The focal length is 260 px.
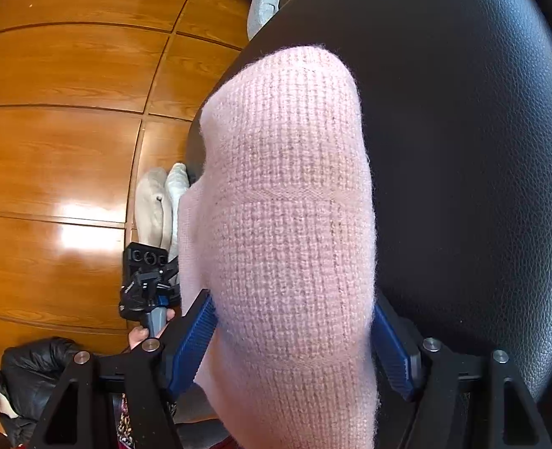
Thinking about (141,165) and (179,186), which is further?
(141,165)

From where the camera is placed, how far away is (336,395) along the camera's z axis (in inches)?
3.50

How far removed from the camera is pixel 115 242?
77.1cm

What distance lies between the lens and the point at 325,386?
90 mm

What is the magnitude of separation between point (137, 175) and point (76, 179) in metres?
0.237

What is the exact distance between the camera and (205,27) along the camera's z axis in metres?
0.817

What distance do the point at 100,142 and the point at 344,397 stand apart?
37.82 inches

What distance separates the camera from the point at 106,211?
29.40 inches

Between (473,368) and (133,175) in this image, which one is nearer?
(473,368)

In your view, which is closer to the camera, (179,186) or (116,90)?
(179,186)

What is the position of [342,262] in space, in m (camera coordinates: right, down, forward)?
(0.025, 0.014, 0.093)

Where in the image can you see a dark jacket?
[29, 373]

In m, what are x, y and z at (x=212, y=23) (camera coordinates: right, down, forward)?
(-0.285, -0.858, 0.828)

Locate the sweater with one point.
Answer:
[293, 206]

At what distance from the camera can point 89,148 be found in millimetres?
688

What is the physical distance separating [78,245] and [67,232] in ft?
0.208

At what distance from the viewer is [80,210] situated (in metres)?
0.698

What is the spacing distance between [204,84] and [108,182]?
1.672 ft

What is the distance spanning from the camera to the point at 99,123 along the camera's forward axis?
693mm
